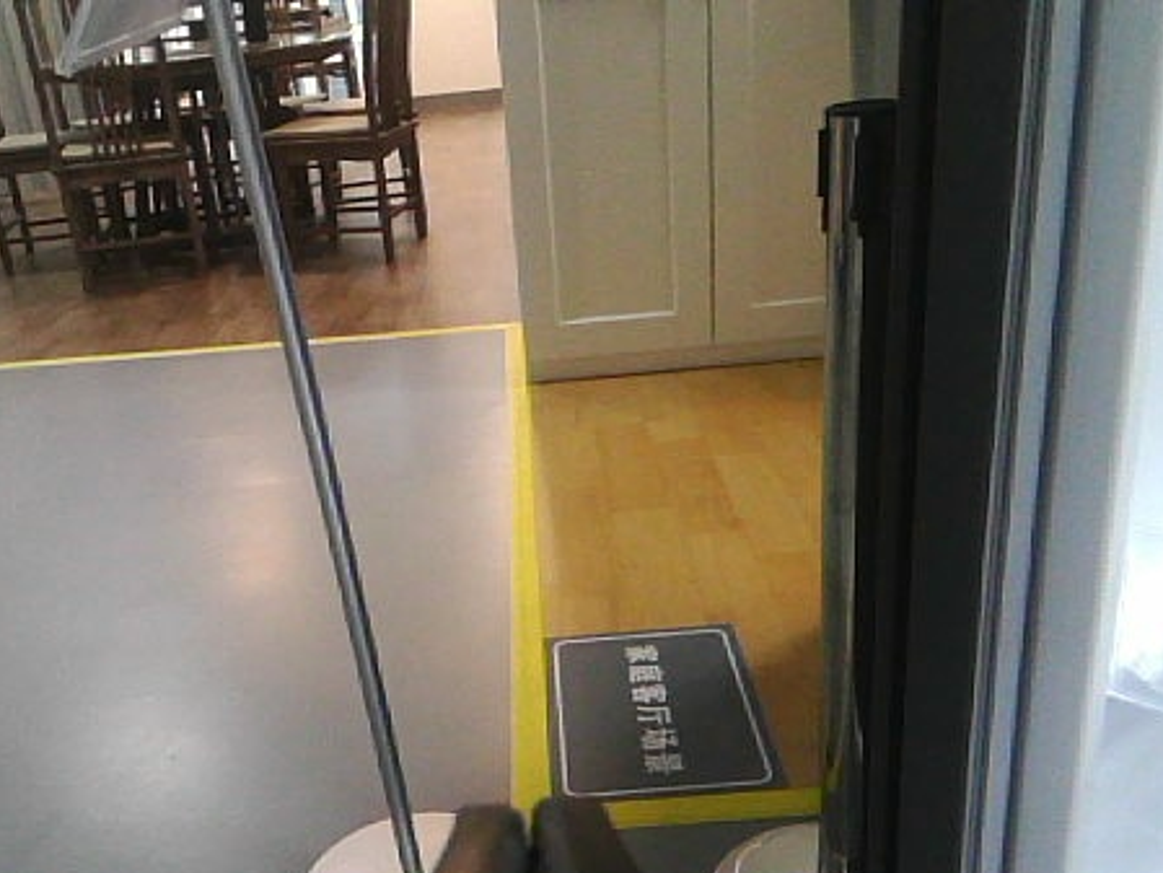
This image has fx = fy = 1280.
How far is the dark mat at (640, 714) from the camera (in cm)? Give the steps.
True size ≈ 29.0 cm
Endpoints: (553, 721), (754, 706)
Apparent size = √((754 - 553)² + (721 - 706)²) = 202 px
Distance from the camera = focal length · true size / apparent size = 1280 · 29.0 / 202 = 183.8 cm
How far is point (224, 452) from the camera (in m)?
3.014
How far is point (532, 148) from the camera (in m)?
3.146
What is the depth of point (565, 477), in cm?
270.7
